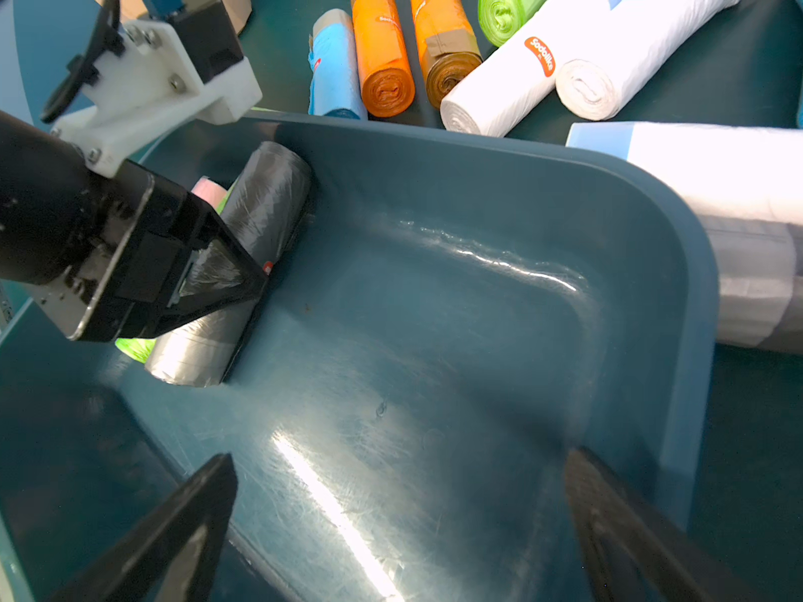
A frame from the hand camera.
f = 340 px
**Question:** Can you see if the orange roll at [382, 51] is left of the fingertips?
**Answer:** yep

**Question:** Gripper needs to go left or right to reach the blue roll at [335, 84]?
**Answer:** left

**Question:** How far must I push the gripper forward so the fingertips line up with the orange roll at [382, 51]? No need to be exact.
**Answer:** 27 cm

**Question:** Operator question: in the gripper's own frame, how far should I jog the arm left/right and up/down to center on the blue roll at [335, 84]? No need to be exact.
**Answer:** 5 cm left / 10 cm up

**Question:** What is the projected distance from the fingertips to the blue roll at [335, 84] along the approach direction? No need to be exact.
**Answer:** 27 cm

